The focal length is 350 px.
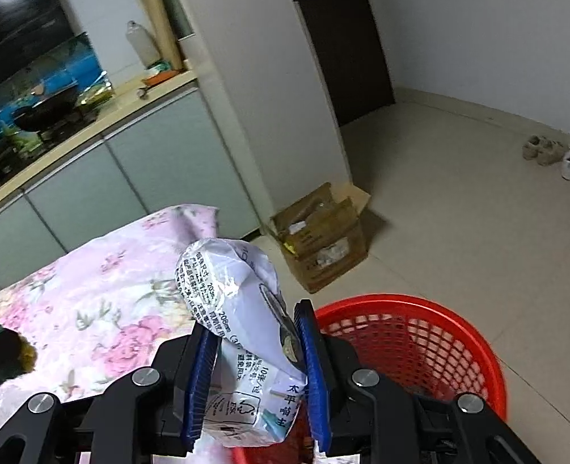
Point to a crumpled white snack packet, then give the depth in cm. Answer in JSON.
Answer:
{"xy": [242, 326], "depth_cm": 9.5}

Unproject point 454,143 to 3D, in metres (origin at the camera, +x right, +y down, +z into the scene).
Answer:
(0.887, -0.448, 1.622)

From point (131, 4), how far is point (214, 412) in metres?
1.79

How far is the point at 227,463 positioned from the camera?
0.668 feet

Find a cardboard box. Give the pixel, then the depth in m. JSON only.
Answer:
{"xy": [321, 235], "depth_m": 1.113}

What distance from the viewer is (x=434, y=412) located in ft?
0.24

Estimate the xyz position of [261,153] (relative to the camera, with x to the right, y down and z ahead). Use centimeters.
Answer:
(-7.1, -24.3, 106.7)

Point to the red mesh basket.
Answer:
(446, 337)

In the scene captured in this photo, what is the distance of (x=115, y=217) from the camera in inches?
46.81

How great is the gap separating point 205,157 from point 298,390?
124.8cm

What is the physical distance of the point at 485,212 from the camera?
3.964 ft

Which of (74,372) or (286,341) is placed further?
(74,372)

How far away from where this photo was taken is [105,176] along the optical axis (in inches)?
43.55

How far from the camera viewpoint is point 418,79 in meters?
2.02

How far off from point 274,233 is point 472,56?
1.48m

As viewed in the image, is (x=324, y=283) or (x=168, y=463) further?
(x=324, y=283)

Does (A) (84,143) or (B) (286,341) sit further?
(A) (84,143)

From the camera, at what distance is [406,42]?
74.09 inches

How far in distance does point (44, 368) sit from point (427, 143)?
1851 mm

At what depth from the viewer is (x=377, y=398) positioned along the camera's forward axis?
0.07 meters
